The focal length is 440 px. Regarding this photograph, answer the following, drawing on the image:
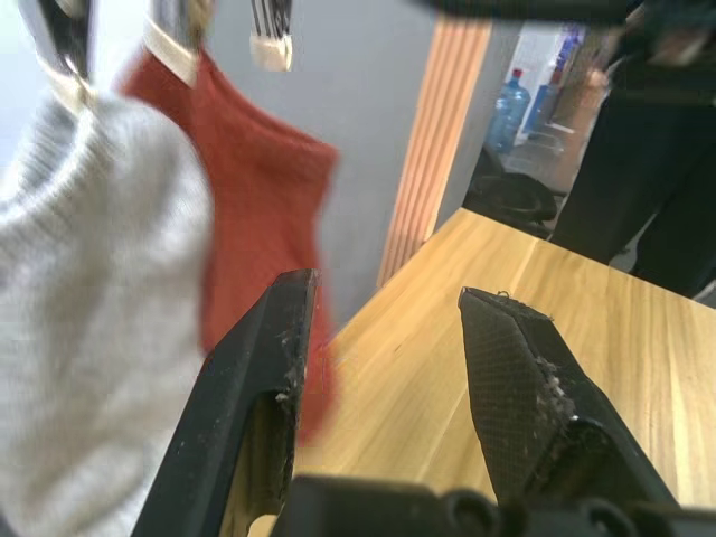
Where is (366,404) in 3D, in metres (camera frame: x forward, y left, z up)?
(0.279, -0.006, -0.084)

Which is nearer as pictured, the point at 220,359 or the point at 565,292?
the point at 220,359

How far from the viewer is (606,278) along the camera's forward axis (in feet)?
1.333

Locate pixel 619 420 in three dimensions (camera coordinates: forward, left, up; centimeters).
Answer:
(6.2, -3.8, -2.1)

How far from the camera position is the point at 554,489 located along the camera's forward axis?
0.218 ft

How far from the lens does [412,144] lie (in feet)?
1.370

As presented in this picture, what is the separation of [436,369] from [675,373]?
0.582ft

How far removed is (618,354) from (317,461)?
238 mm

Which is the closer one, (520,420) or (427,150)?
(520,420)

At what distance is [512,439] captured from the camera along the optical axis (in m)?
0.073

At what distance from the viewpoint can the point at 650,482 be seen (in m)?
0.056

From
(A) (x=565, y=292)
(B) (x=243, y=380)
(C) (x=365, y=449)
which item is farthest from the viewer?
(A) (x=565, y=292)

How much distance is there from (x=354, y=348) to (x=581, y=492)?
0.252m

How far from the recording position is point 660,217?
83.6cm

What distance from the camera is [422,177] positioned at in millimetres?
423

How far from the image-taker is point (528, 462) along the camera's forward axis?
68mm

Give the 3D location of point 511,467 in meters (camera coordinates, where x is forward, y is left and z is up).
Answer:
(0.073, -0.026, -0.033)

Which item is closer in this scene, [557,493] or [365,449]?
[557,493]

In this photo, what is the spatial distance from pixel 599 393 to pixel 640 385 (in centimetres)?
29.7

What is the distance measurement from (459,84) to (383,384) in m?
0.252

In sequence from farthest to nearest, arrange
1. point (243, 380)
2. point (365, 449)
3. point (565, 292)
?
point (565, 292) → point (365, 449) → point (243, 380)

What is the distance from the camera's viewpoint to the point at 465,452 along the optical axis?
10.09 inches

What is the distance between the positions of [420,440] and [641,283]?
0.283 m
